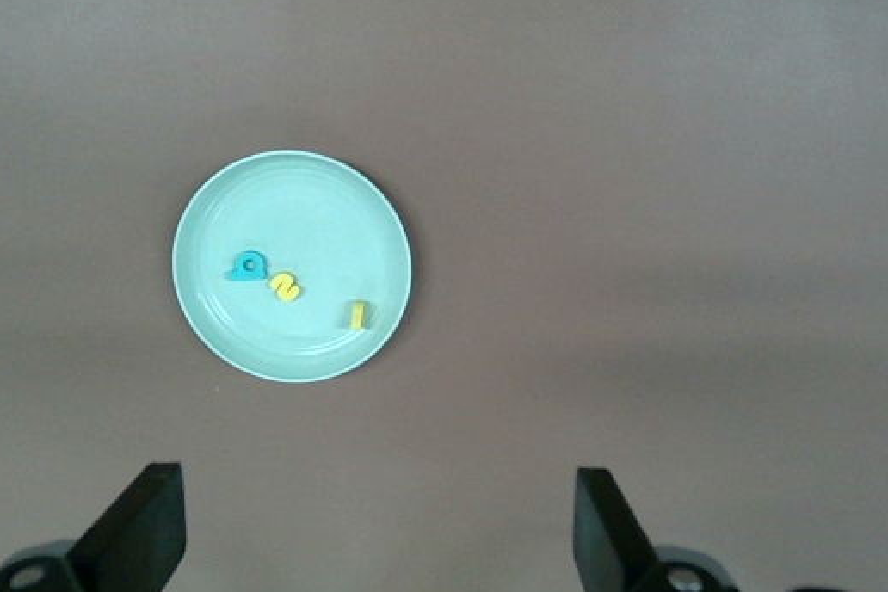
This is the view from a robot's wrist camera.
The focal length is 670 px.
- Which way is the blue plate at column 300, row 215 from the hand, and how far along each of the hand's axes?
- Left by 9.4 centimeters, up by 3.3 centimeters, forward by 40.7 centimeters
